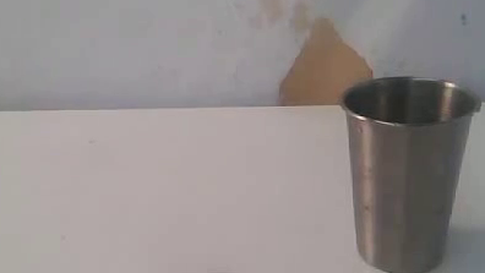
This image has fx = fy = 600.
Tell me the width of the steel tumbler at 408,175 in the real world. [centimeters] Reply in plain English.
7.1 centimeters or so.
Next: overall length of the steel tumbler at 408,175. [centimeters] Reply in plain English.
About 14.0 centimeters.
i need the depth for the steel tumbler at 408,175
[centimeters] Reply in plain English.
Roughly 38.9 centimeters.
